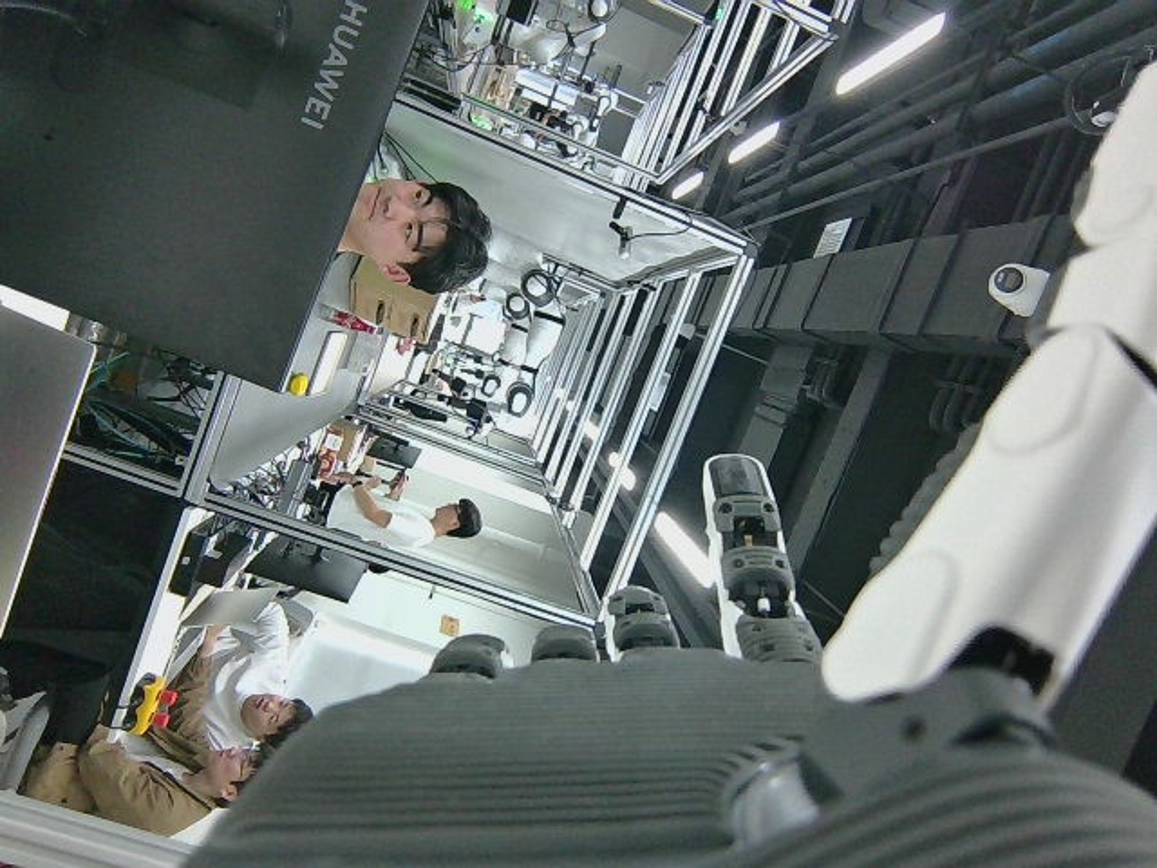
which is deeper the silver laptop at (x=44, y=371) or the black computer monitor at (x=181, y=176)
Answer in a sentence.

For the silver laptop at (x=44, y=371) versus the black computer monitor at (x=181, y=176), the deeper object is the silver laptop.

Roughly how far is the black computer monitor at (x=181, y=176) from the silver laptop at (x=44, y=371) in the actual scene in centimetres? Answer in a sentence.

Taking depth into account, the black computer monitor at (x=181, y=176) and the silver laptop at (x=44, y=371) are 26.1cm apart.

